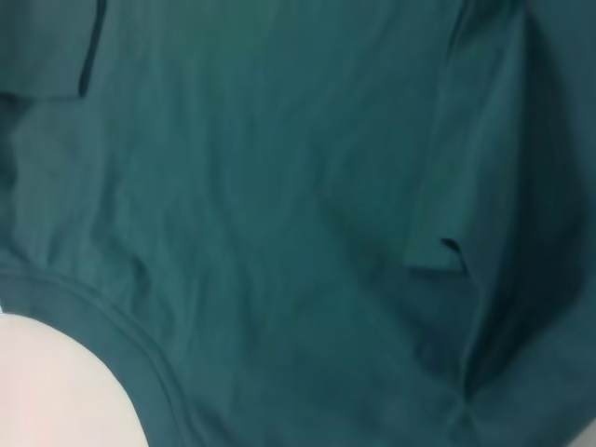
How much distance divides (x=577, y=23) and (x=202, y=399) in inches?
8.40

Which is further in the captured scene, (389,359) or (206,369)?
(206,369)

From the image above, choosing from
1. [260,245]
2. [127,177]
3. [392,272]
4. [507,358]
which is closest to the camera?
[507,358]

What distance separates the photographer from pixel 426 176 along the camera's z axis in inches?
8.69

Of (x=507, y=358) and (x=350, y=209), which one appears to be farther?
(x=350, y=209)

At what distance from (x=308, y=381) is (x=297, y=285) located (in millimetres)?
39

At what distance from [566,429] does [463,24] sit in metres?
0.154

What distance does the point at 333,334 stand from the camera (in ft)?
0.743

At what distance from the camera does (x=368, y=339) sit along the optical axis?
21.9cm

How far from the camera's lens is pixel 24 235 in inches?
13.54

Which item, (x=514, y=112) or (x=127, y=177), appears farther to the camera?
(x=127, y=177)

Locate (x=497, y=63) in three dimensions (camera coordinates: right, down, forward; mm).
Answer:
(74, -62, 218)

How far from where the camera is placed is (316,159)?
0.250 m

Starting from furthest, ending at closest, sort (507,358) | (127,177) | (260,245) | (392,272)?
(127,177) > (260,245) > (392,272) > (507,358)

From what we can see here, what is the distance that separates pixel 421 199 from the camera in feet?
0.720

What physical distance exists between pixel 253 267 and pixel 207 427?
2.84 inches

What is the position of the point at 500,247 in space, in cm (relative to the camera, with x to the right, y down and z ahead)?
(6.9, 0.8, 19.8)

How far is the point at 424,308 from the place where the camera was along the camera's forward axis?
21.1 cm

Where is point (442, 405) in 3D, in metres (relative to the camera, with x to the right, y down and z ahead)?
(0.049, 0.063, 0.200)

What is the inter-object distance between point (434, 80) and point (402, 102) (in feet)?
0.049

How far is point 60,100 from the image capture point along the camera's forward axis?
1.166ft

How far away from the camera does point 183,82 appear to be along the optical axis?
0.999 feet
